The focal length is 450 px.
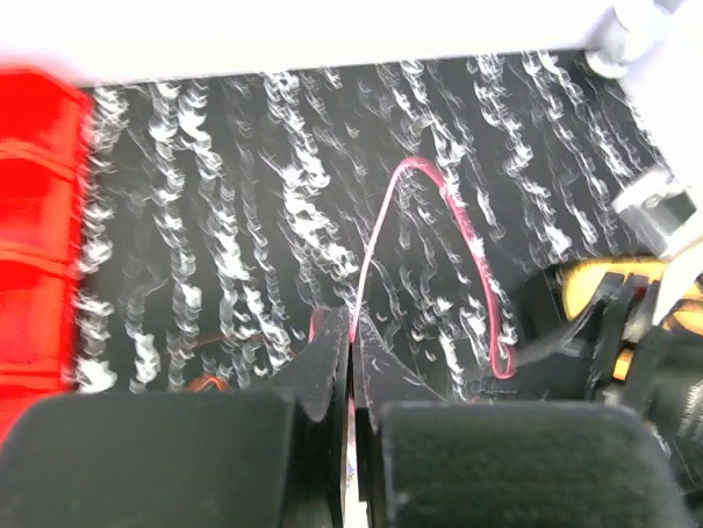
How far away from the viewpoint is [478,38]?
2.425 ft

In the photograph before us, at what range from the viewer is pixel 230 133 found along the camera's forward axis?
634mm

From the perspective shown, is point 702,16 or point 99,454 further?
point 702,16

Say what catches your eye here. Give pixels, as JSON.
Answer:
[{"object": "red cable", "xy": [414, 162]}]

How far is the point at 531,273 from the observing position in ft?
1.99

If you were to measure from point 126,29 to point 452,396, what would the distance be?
0.61 metres

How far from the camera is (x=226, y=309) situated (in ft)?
1.75

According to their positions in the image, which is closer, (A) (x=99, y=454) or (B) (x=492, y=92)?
(A) (x=99, y=454)

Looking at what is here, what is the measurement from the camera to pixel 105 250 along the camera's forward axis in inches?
21.41

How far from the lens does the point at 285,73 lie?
68.9 cm

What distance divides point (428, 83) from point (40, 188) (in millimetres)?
563

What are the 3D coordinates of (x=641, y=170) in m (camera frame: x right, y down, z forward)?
(0.465, -0.150, 0.709)

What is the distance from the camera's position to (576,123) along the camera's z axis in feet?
2.40

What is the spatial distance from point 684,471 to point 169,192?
2.360ft

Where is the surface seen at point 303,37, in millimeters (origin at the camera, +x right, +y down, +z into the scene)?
(-69, -327, 653)

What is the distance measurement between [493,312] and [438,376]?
0.373ft

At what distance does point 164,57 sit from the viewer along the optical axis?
2.055 feet

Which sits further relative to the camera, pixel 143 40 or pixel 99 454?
pixel 143 40
